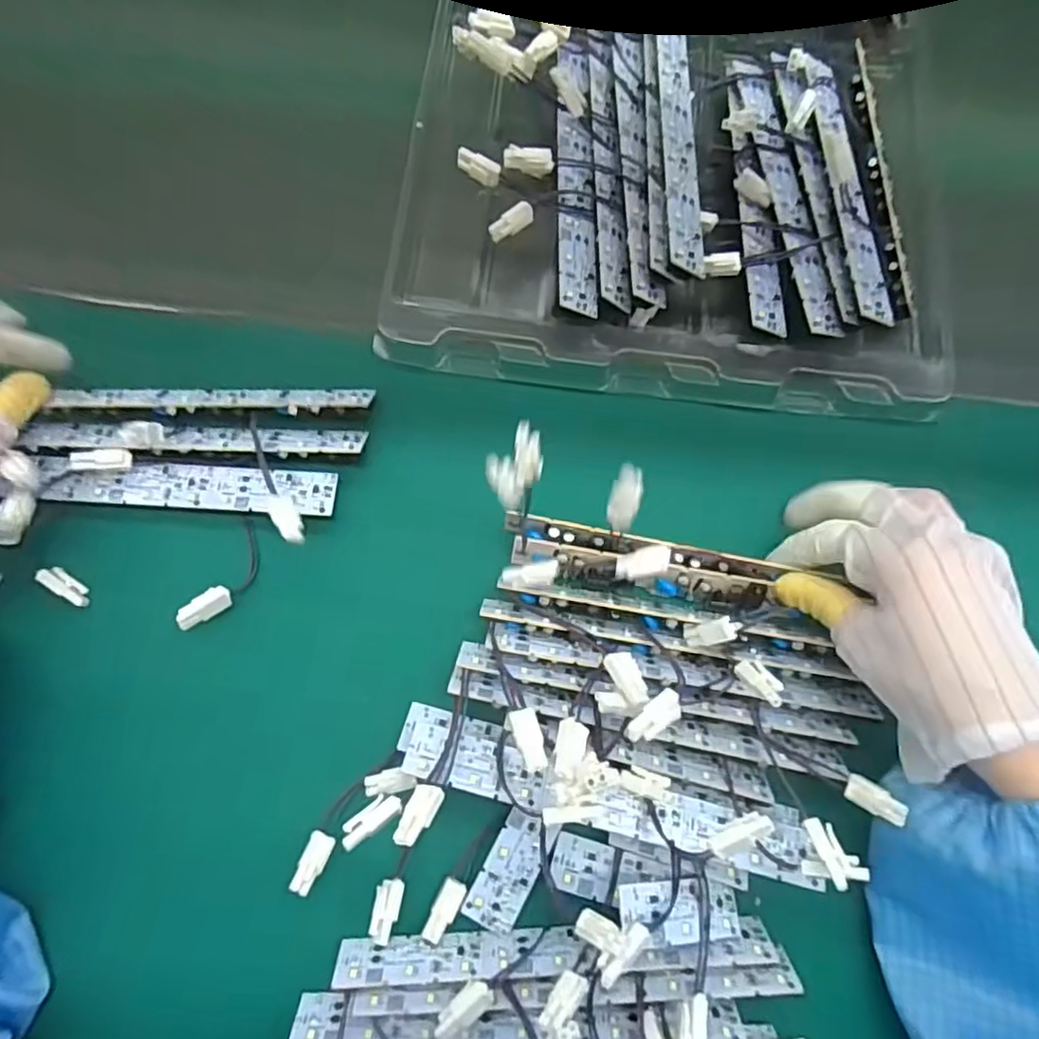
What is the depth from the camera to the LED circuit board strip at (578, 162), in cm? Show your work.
Edge pixels: (573, 41), (578, 315)
Real span parallel to the image plane ≈ 15.8 cm
Span in the image = √((578 − 573)² + (315 − 41)²) = 274 px
Focal length ≈ 660 px
Depth = focal length × real span ÷ span in the image = 660 × 15.8 ÷ 274 = 38.1 cm
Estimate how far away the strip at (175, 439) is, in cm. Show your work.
Edge pixels: (24, 434), (366, 443)
Real span parallel to the image plane ≈ 17.9 cm
Span in the image = √((366 − 24)² + (443 − 434)²) = 342 px
Depth = focal length × real span ÷ span in the image = 660 × 17.9 ÷ 342 = 34.5 cm
